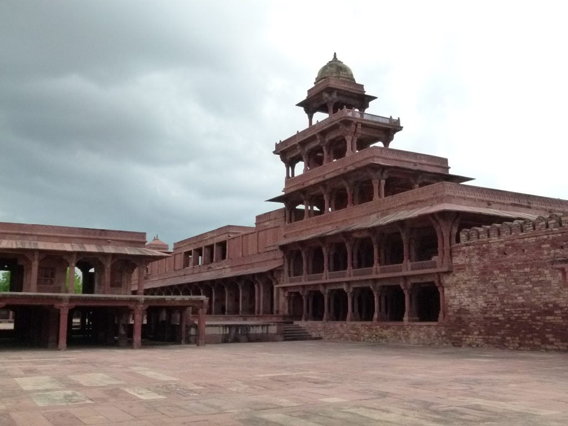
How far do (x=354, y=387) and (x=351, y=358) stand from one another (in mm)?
8392

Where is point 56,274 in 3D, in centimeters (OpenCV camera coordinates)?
(-1381, 375, 3472)

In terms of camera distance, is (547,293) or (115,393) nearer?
(115,393)

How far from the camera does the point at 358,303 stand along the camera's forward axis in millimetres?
39562

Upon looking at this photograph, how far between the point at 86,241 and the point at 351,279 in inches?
665

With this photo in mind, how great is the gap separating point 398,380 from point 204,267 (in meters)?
45.0

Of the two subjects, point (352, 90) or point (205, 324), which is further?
point (352, 90)

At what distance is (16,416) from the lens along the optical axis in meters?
9.16

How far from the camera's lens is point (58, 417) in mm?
9070

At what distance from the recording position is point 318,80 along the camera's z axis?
4631cm

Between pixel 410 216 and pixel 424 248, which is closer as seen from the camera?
pixel 410 216

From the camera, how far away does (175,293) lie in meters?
62.6

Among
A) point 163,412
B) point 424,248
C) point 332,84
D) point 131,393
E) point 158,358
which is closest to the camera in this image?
point 163,412

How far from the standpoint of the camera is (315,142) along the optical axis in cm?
4372

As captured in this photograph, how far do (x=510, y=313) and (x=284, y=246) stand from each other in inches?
787

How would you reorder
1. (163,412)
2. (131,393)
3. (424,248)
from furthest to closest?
(424,248), (131,393), (163,412)

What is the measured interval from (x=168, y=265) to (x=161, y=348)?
4313cm

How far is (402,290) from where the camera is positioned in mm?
32469

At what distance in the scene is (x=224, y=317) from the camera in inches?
1690

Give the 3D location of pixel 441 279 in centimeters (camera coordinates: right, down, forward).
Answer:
(764, 322, 2780)

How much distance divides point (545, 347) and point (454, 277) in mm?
5653

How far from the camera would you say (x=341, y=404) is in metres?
10.3

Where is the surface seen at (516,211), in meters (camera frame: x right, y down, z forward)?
(12.06, -0.10, 29.66)
